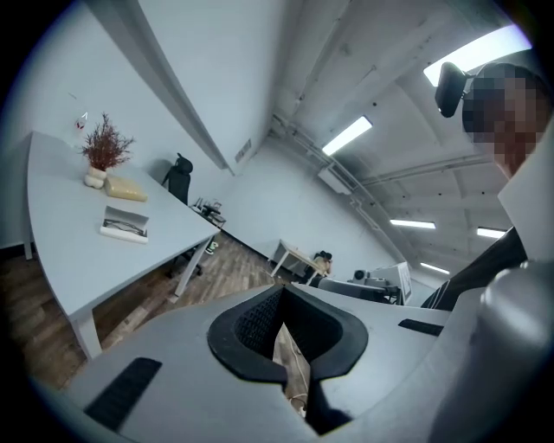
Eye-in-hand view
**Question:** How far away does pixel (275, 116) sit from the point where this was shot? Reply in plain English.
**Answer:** The camera is separated from pixel (275, 116) by 251 centimetres.

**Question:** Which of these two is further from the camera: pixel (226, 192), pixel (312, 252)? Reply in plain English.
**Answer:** Ranking pixel (226, 192) and pixel (312, 252) by depth, the farther comes out as pixel (312, 252).

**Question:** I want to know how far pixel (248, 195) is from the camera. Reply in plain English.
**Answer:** From the viewpoint of this photo, pixel (248, 195) is 332 centimetres away.

